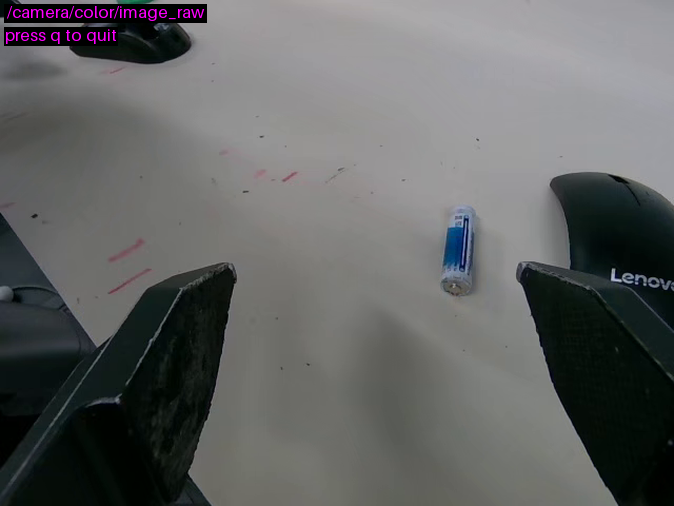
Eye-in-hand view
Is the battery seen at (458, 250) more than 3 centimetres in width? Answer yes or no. no
